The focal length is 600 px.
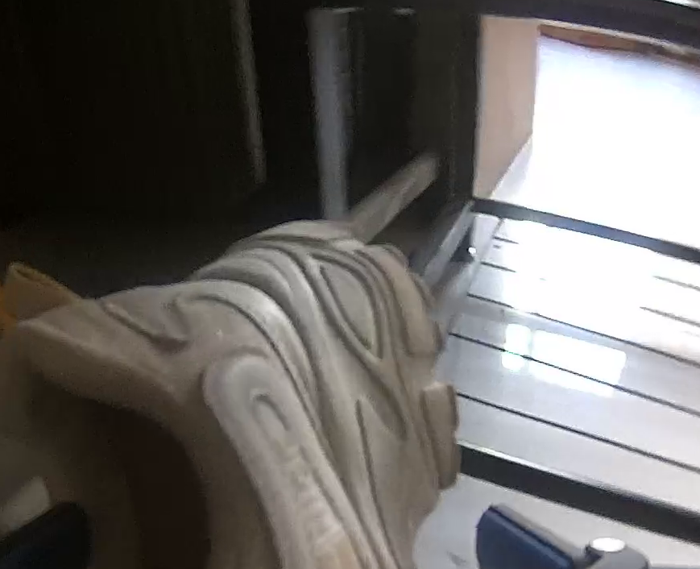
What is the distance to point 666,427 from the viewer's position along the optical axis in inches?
14.07

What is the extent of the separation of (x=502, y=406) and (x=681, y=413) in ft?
0.45

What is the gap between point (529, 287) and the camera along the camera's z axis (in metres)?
0.51

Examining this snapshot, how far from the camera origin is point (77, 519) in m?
0.11

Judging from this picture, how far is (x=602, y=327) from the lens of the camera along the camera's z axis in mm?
454

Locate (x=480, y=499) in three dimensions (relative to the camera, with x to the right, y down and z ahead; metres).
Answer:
(0.075, 0.117, 0.312)

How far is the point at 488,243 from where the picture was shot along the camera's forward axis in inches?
22.38

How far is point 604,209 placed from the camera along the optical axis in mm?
680

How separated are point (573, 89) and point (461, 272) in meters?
0.99

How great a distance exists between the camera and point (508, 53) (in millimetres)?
760

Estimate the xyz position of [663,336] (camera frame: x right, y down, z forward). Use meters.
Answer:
(0.260, 0.034, 0.445)

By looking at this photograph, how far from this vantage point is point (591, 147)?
892 millimetres

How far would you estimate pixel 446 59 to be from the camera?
0.43m

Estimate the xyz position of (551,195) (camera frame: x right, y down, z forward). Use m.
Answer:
(0.250, -0.115, 0.709)

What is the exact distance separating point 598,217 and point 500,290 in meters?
0.25
